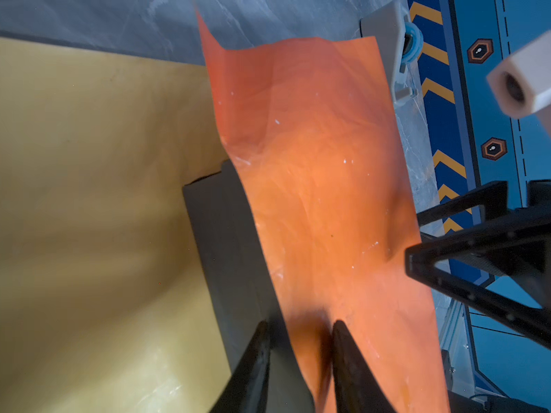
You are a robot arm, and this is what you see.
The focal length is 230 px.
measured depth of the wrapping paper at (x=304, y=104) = 0.092m
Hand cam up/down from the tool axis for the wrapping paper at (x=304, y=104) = up
